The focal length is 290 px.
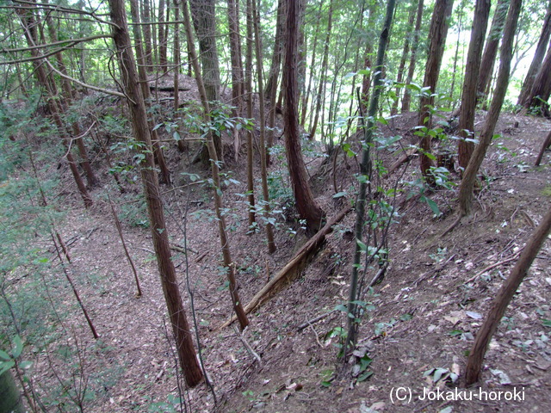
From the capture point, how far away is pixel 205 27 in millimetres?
8086

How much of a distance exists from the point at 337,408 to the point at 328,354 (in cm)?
89

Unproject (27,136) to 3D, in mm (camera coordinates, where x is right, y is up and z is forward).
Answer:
(-5700, 1610, 6652)

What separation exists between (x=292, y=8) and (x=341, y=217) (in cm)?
451

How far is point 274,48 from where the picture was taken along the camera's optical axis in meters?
9.44

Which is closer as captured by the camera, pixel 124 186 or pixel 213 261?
pixel 213 261

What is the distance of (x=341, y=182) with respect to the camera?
8.39m

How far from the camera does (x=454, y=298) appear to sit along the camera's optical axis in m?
3.27

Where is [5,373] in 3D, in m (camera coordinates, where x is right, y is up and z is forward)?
(-3.34, -2.07, 3.58)

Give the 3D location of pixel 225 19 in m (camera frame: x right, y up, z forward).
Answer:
(-1.46, 5.41, 8.38)

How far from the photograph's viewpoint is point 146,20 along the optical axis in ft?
40.4

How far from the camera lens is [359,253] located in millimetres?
2701

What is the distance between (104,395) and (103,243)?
19.0ft

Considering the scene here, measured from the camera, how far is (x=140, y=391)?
17.5ft

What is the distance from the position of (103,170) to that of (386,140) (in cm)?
1503

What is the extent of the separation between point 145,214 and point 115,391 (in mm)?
6115

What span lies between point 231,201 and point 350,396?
26.9 ft

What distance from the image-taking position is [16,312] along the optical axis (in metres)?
4.93

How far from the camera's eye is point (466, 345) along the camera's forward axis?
2.58m

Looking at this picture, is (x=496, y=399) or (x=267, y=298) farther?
(x=267, y=298)

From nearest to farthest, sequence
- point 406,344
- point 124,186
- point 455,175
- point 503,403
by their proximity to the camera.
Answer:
point 503,403 < point 406,344 < point 455,175 < point 124,186

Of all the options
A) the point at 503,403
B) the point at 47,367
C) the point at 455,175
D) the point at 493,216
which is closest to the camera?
the point at 503,403

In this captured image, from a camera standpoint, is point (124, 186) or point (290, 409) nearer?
point (290, 409)
